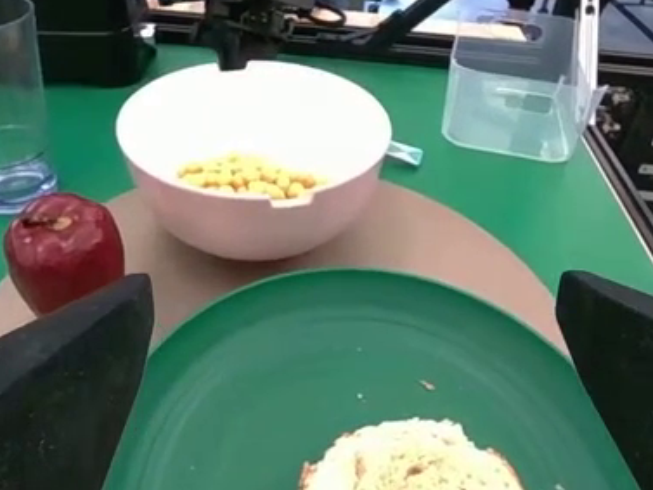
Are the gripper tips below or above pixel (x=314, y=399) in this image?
The gripper tips appear above pixel (x=314, y=399) in the image.
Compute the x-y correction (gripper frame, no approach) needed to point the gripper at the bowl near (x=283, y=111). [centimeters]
Go 2.9 cm left and 3.2 cm down.
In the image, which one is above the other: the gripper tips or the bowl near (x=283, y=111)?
The bowl near (x=283, y=111) appears above the gripper tips in the image.
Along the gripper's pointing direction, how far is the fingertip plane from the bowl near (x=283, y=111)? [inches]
14.1 in from the fingertips.
